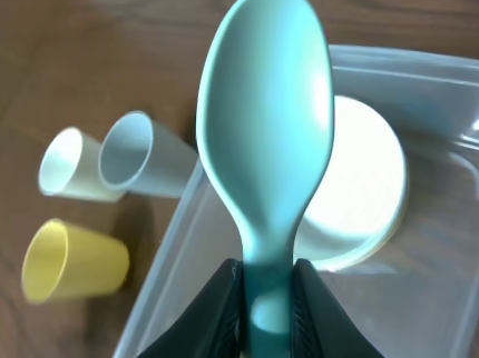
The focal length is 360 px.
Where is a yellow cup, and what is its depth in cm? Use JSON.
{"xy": [75, 267], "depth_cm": 33.7}
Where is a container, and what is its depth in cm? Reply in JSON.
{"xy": [457, 103], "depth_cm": 20.5}
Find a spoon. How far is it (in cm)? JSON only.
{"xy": [265, 97], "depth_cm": 9.7}
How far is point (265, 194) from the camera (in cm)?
9.3
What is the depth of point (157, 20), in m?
0.549
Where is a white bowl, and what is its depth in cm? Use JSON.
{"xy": [352, 215], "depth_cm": 26.7}
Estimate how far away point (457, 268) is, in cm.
23.8
